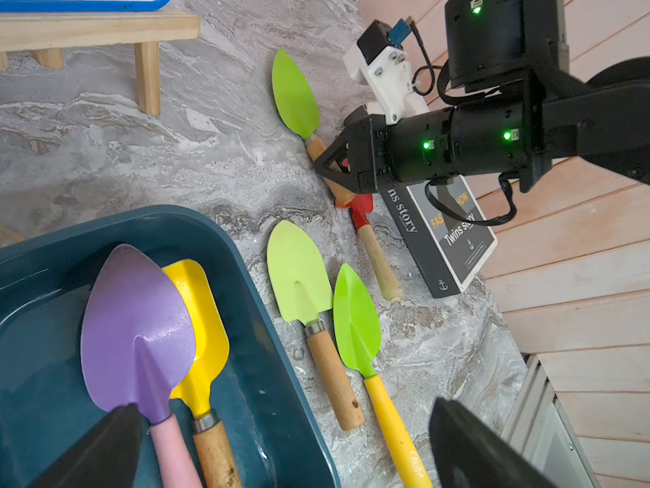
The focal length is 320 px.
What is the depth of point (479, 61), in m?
0.233
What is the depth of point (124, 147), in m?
0.272
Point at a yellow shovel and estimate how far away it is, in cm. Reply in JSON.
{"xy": [186, 273], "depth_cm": 23.2}
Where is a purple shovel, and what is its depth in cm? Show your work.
Pixel: (138, 331)
Edges: (86, 386), (184, 377)
Apparent size = sqrt((184 - 86)**2 + (386 - 377)**2) = 98 px
True size ~ 6.1 cm
Distance = focal length * true size / apparent size = 320 * 6.1 / 98 = 19.9 cm
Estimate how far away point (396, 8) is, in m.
0.593
